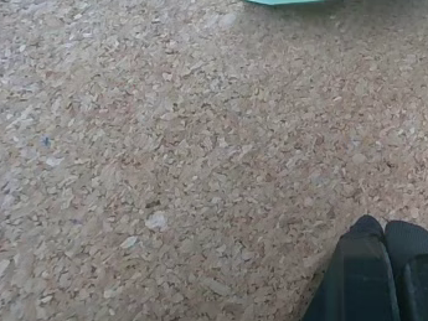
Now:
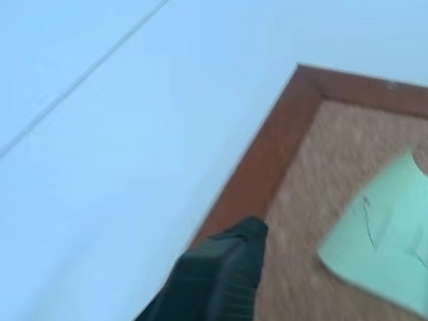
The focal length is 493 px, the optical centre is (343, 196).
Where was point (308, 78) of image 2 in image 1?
out of view
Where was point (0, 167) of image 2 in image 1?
out of view
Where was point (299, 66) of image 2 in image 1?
out of view
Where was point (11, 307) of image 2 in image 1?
out of view
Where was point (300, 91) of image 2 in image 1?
out of view
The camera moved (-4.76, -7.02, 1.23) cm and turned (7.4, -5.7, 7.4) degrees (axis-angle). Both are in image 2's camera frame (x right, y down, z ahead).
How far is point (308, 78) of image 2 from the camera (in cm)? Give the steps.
Match in image 1: out of view, so can't triangulate
Estimated depth ≈ 20.9 cm
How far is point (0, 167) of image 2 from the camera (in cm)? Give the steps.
Match in image 1: out of view, so can't triangulate
Estimated depth ≈ 19.2 cm
